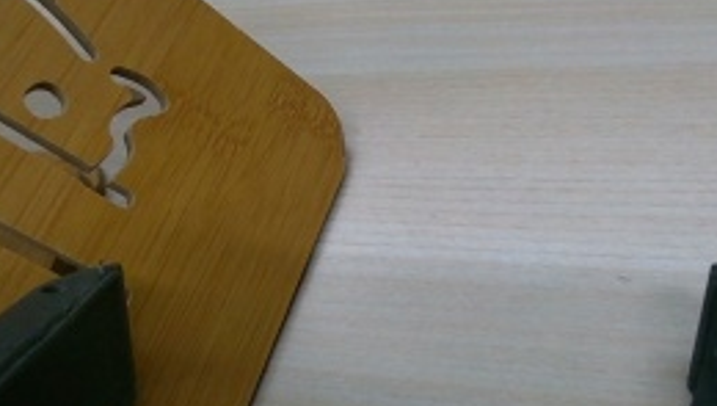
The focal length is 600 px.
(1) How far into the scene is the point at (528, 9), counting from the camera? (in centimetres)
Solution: It's 15.5cm away.
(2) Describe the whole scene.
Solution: A flat, brown wooden piece with a rounded corner and cut-out shapes lies on a pale surface with a wood-grain pattern. It fills much of the left side, while the right side is mostly bare surface. Dark gripper fingers show at the lower left and right edges.
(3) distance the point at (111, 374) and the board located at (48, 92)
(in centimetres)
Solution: 4.3cm or so.
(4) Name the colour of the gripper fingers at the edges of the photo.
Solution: Very dark, nearly black
